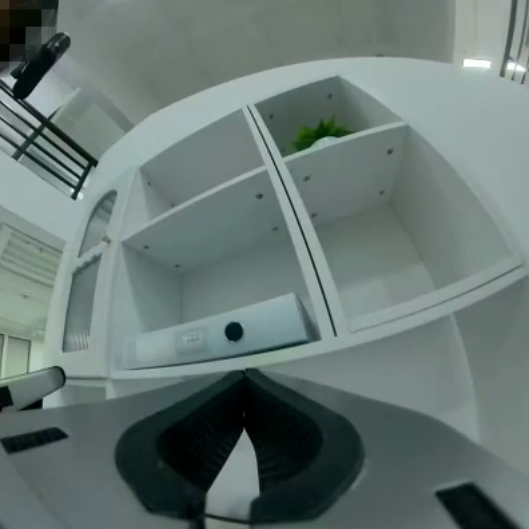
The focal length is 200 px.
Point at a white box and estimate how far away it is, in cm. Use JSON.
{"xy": [215, 327], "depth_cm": 26.9}
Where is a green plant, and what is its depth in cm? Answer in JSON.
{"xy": [321, 134], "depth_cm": 41.4}
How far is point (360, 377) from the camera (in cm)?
36.4
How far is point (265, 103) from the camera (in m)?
0.467
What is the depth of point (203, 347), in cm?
26.7
